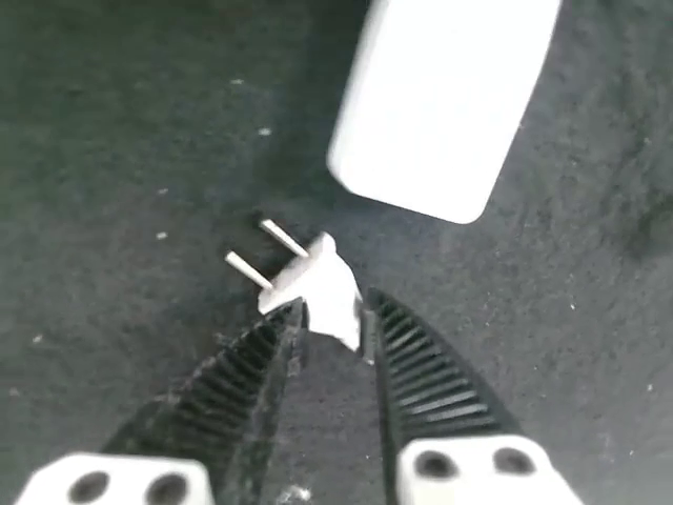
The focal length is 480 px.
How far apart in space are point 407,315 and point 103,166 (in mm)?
75

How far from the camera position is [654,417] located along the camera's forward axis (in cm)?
19.8

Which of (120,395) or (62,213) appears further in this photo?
(120,395)

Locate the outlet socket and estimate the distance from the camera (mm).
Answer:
(441, 104), 94 mm

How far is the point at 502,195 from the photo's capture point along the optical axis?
0.401ft

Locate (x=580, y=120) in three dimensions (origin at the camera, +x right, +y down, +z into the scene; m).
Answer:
(0.060, -0.030, 0.116)

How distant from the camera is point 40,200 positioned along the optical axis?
0.319ft

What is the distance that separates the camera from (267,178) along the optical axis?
106 mm

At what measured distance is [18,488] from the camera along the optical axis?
136mm

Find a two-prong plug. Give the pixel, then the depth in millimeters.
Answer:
[320,285], 114 millimeters

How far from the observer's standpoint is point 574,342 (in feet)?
0.524

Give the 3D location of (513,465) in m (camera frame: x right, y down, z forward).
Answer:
(0.029, 0.035, 0.076)

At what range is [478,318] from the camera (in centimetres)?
14.4

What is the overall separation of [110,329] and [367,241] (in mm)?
66

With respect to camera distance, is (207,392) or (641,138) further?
(641,138)

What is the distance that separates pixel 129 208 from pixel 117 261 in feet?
0.045

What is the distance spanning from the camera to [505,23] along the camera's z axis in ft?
0.301

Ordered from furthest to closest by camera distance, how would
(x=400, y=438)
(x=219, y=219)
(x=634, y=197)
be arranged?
1. (x=634, y=197)
2. (x=219, y=219)
3. (x=400, y=438)

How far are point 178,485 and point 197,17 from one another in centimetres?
7.9
